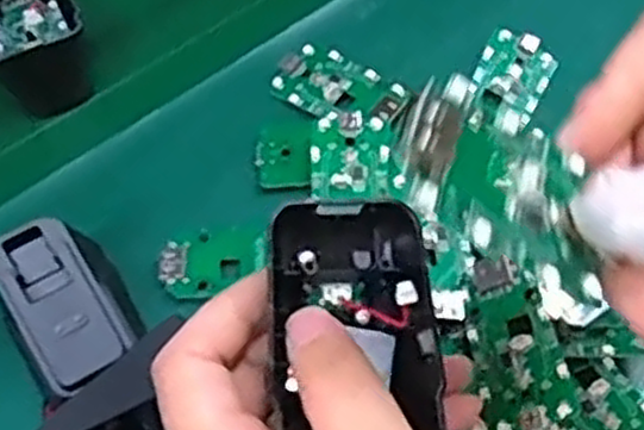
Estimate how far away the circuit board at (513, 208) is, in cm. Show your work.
Opposite edges: (401, 130), (600, 268)
Physical size ≈ 5.2 cm
Apparent size = √((600 − 401)² + (268 − 130)²) = 242 px
Focal length ≈ 900 px
Distance = focal length × physical size ÷ apparent size = 900 × 5.2 ÷ 242 = 19.3 cm
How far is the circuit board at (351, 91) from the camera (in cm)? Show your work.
Opposite edges: (280, 61), (401, 127)
Physical size ≈ 5.9 cm
Apparent size = √((401 − 280)² + (127 − 61)²) = 138 px
Distance = focal length × physical size ÷ apparent size = 900 × 5.9 ÷ 138 = 38.5 cm
